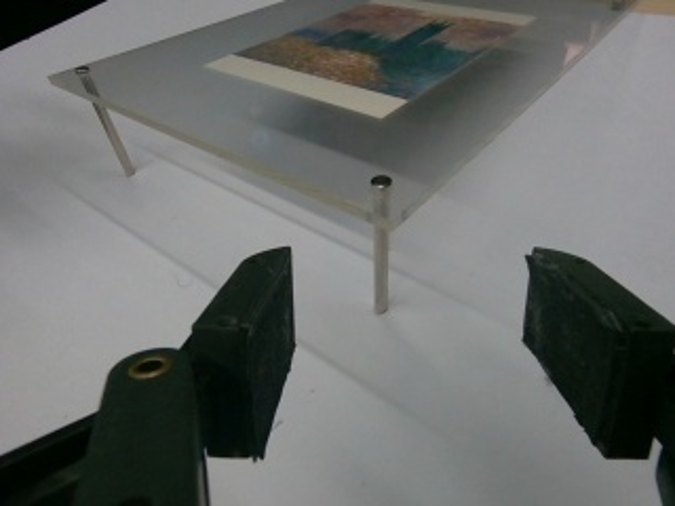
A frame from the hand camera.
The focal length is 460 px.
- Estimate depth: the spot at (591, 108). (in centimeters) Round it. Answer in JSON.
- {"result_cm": 27}
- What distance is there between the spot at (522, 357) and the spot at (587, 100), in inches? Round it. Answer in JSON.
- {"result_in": 7}
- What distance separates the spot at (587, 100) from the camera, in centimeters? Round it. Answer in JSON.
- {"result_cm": 28}
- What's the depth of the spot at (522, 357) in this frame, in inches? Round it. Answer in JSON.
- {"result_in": 7}
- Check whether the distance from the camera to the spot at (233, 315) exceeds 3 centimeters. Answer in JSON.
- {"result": true}
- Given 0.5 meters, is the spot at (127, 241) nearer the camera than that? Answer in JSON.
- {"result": true}
